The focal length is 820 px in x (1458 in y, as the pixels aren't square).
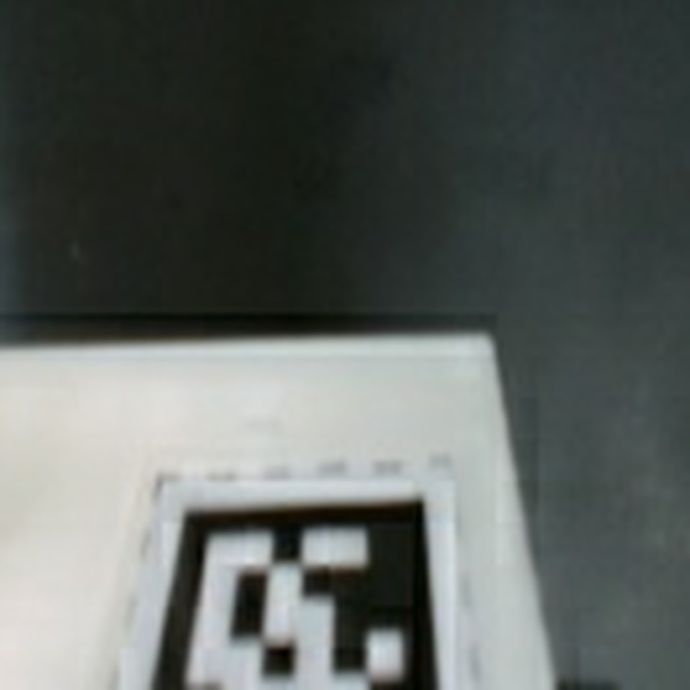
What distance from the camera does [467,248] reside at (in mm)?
137

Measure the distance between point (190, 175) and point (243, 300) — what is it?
0.048 feet

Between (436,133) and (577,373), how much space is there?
3.5 cm

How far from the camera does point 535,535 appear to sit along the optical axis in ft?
0.49

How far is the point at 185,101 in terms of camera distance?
13.3 centimetres

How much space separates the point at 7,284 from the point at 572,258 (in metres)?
0.10

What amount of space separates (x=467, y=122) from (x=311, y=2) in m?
0.03

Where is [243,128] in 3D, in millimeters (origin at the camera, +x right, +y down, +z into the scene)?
(-17, -20, 134)

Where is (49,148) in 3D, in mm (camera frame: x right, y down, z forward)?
(-48, -18, 136)

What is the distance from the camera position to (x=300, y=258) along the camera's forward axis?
139 mm

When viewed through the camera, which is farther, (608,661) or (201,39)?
(608,661)

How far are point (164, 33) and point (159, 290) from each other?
0.03 metres

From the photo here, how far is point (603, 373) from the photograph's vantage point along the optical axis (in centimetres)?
14.1

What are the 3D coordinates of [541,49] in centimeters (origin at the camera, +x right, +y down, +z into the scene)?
(3.1, -2.6, 12.9)

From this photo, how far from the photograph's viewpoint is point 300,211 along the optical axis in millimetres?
137

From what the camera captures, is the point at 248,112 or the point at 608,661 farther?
the point at 608,661

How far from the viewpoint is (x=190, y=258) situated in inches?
5.49

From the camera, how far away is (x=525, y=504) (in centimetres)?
14.7

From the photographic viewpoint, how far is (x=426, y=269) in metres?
0.14
